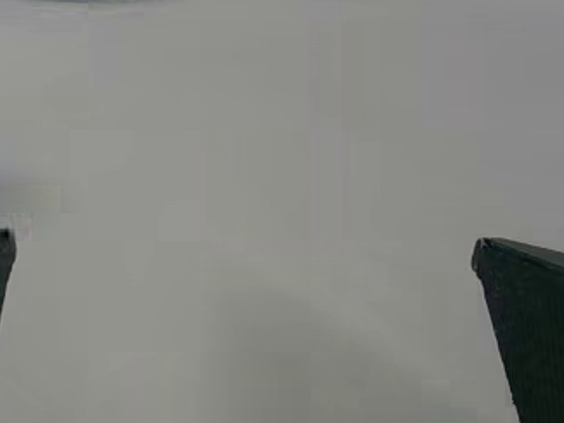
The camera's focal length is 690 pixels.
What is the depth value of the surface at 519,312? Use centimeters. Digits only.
9.5
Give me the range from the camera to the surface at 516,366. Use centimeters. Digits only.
9.4
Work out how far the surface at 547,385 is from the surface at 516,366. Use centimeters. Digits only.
0.8
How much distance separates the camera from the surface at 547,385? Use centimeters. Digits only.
8.6
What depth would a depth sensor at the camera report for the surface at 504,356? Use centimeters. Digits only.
9.7
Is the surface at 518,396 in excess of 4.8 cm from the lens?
yes
